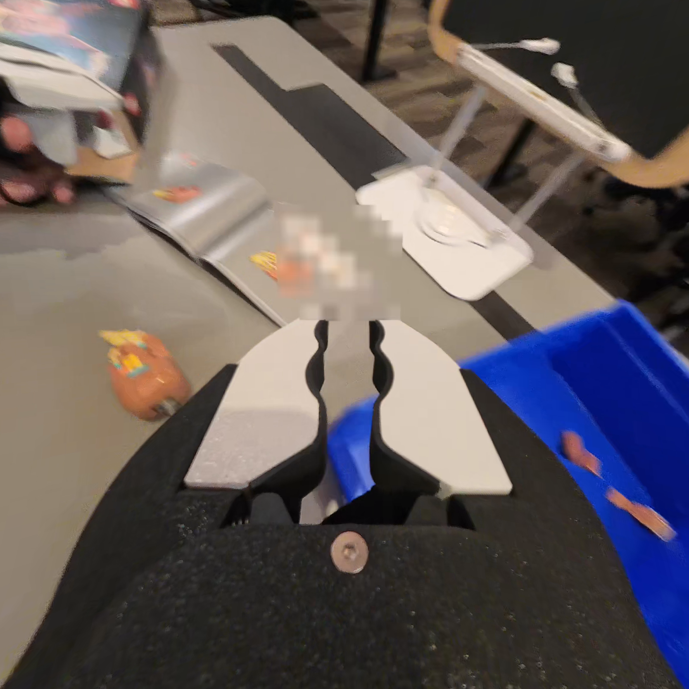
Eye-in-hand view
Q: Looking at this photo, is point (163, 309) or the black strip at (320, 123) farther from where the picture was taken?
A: the black strip at (320, 123)
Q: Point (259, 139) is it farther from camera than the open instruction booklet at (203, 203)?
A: yes
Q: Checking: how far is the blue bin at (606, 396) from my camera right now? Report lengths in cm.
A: 31.4 cm
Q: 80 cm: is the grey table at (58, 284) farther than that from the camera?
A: no
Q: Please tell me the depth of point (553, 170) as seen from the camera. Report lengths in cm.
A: 202.7 cm
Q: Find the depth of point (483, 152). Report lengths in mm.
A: 2007 mm
